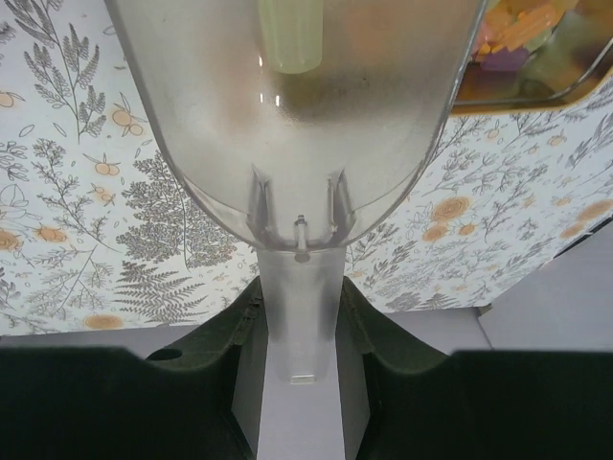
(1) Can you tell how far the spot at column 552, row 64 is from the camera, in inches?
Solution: It's roughly 8.7 inches from the lens.
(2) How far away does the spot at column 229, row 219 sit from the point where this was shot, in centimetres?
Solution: Roughly 8.7 centimetres.
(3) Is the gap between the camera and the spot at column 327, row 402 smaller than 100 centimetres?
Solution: Yes.
